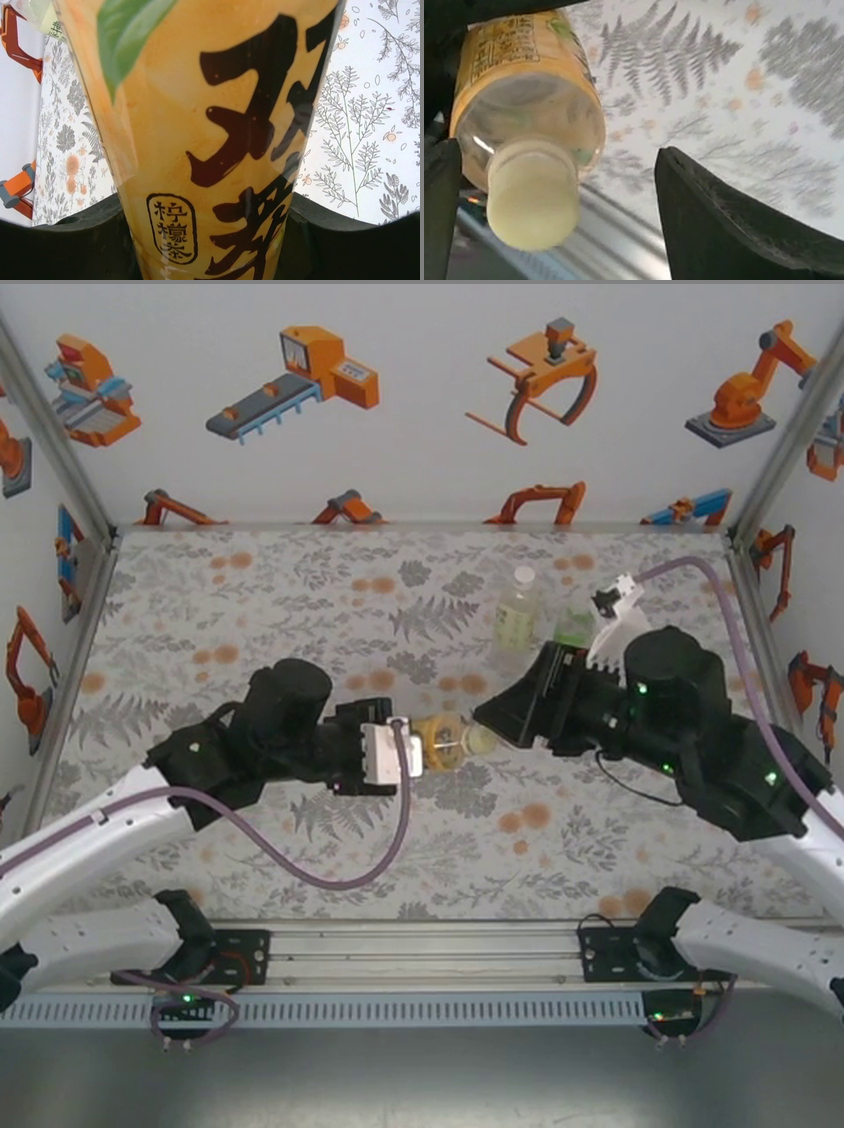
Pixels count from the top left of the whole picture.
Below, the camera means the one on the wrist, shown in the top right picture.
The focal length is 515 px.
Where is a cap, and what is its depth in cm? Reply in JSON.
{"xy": [531, 197], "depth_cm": 16.0}
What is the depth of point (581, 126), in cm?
20.3
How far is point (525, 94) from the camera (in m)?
0.195
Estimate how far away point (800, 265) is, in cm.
6.2
